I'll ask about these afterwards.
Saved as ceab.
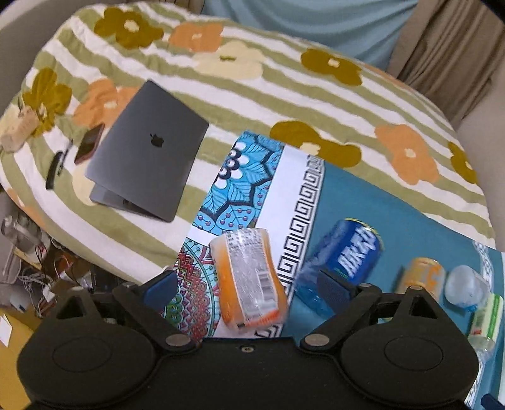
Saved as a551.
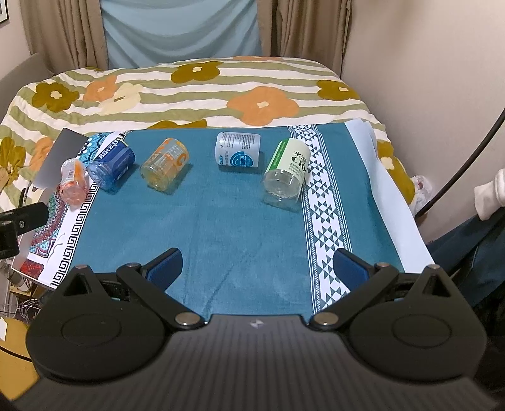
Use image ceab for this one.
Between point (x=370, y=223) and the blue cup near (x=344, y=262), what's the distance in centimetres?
12.4 cm
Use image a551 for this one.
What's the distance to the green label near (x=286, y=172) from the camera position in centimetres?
34.4 cm
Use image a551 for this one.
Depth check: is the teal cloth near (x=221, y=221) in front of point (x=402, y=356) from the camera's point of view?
No
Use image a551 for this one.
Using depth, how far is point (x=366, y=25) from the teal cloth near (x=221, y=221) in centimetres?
128.2 cm
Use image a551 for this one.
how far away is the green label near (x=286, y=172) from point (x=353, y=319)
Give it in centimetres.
29.6 cm
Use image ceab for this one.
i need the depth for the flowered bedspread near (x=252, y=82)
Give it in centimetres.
65.4 cm
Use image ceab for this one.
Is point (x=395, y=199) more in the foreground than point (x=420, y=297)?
No
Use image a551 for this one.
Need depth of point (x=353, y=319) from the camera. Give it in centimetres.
5.7 cm
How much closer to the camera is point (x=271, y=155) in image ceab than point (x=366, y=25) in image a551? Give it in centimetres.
61.2 cm
